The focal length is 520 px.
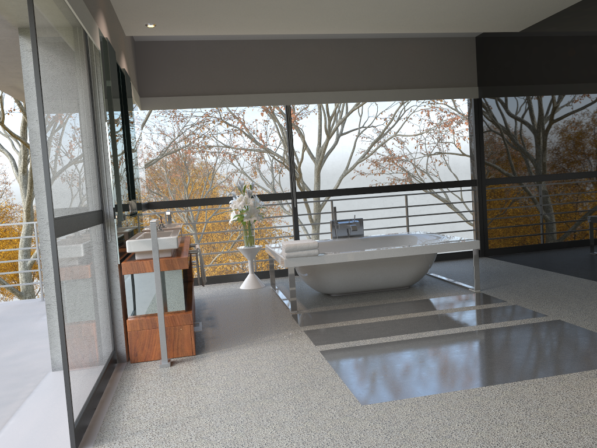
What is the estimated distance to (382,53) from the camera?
22.1 feet

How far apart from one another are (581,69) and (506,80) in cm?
126

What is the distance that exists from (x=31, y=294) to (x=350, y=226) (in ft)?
44.7

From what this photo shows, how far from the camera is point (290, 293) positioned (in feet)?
15.5

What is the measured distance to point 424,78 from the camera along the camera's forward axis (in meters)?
6.87

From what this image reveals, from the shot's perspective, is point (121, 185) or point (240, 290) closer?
point (121, 185)

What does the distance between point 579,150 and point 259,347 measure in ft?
12.7

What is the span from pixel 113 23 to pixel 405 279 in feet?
11.9

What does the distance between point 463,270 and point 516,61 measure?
2574 millimetres

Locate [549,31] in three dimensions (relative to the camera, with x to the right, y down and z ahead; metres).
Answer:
(2.70, -2.02, 5.57)

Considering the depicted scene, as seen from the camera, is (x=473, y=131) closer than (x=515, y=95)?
No

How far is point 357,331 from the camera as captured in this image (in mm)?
4022

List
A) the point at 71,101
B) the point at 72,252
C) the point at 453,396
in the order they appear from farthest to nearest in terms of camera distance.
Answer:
1. the point at 71,101
2. the point at 72,252
3. the point at 453,396

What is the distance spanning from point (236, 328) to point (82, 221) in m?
1.82

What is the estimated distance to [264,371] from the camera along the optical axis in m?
3.26

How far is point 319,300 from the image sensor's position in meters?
5.19

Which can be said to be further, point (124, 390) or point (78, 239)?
point (78, 239)

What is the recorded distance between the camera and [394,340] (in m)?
3.71

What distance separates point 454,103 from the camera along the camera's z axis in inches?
822

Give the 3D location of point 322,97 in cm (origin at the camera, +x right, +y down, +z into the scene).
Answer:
(31, -155, 661)

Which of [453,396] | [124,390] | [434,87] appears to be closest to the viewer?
[453,396]

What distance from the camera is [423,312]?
4.45 meters

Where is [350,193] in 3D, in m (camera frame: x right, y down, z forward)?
(0.68, -0.33, 6.78)
